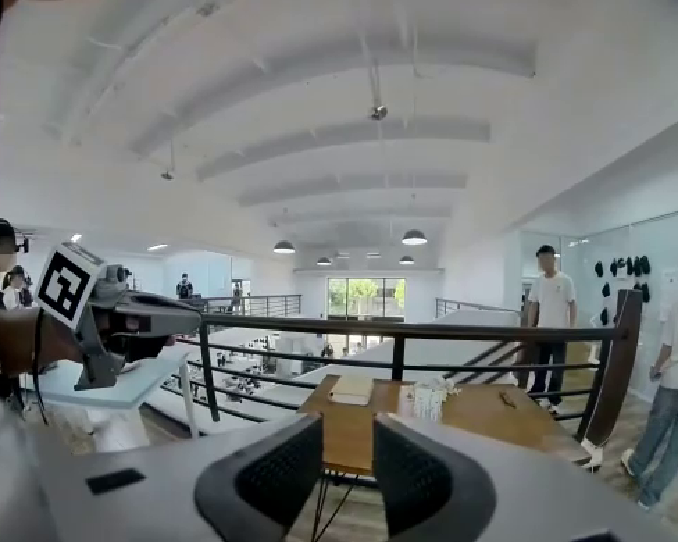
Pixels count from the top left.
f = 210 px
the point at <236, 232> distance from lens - 5.2 m
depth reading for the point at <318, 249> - 6.8 m
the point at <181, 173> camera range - 3.8 m
